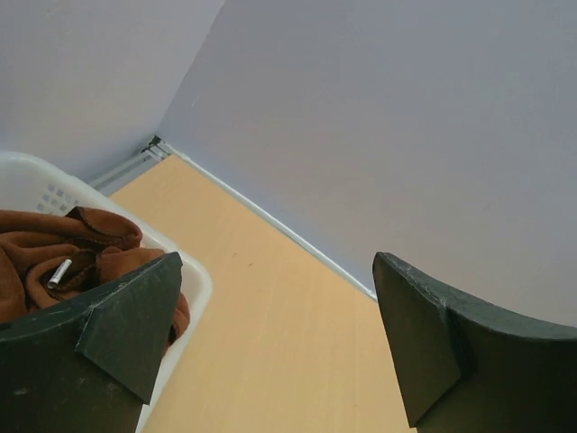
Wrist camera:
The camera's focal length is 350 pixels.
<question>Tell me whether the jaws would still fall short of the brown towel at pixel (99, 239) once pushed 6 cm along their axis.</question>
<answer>Yep</answer>
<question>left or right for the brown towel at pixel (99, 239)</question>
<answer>Left</answer>
